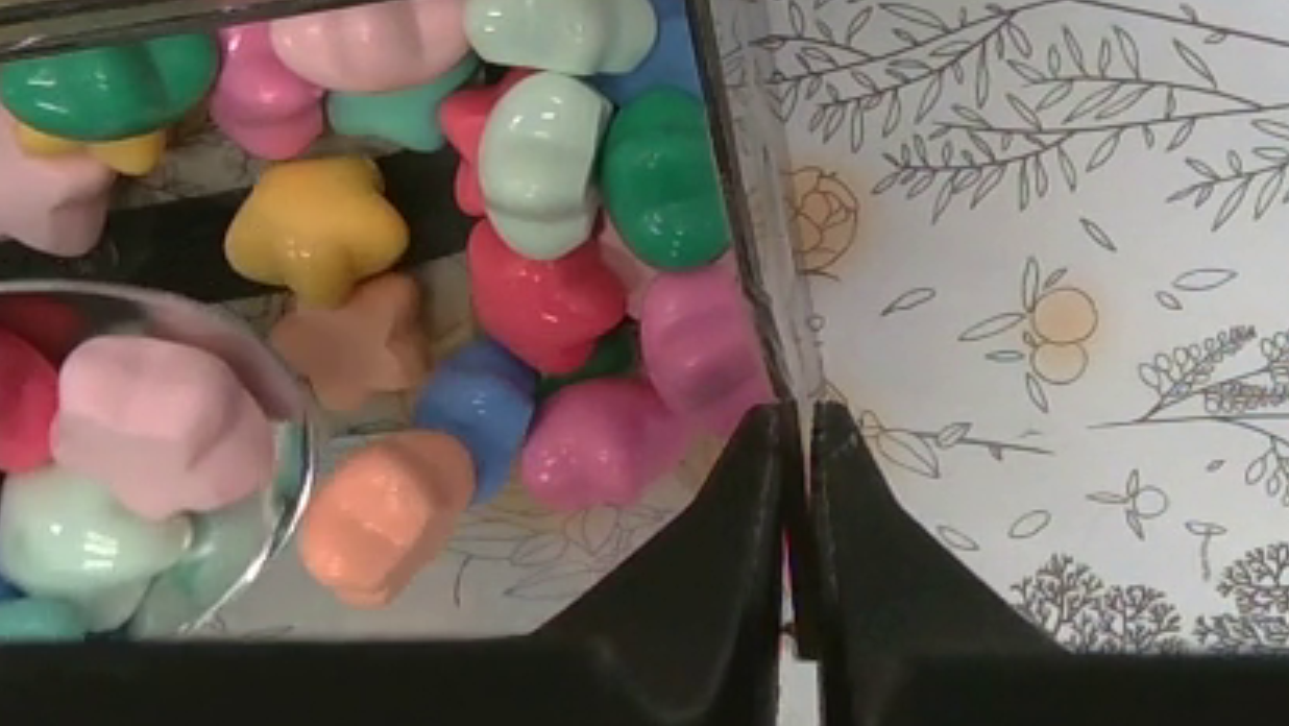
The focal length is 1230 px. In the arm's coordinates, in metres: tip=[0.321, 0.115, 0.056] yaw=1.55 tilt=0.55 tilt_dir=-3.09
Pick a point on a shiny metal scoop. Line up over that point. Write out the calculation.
Shiny metal scoop: pixel (242, 533)
Going straight down, the gripper lands at: (816, 305)
Gap right in the image ≈ -0.071 m
Gap up in the image ≈ -0.015 m
Image right, in the arm's axes = (cos(yaw), sin(yaw)) = (cos(1.55), sin(1.55)) = (0.021, 1.000)
Image up, in the arm's axes = (-sin(yaw), cos(yaw)) = (-1.000, 0.021)
Move = gap right · image right + gap up · image up = -0.071 · (0.021, 1.000) + (-0.015) · (-1.000, 0.021) = (0.014, -0.071) m
Goal = tip + move = (0.321, 0.115) + (0.014, -0.071) = (0.335, 0.044) m
Length of the move = √(0.014² + (-0.071)²) = 0.072 m
Already lined up (within 0.02 m)? 0.072 ≥ 0.02, so no
